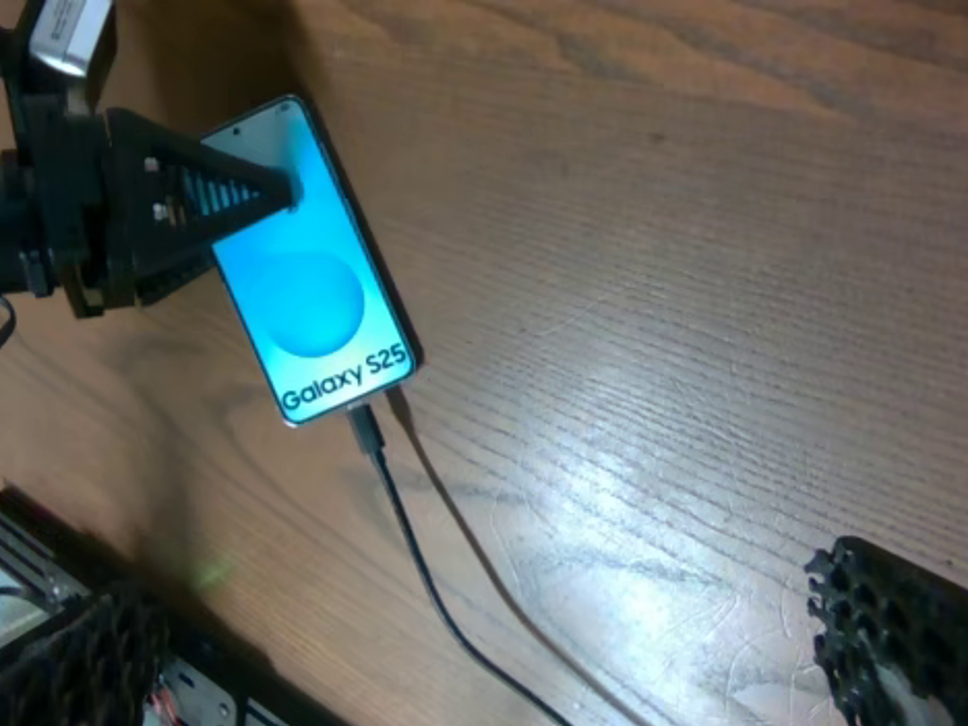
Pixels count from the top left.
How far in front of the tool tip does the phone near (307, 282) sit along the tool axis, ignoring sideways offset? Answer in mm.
234
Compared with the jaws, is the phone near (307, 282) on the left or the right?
left
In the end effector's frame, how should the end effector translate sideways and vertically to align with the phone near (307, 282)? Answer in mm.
left 74; down 23
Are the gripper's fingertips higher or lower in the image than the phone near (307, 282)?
lower
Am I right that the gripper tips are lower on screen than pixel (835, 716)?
no
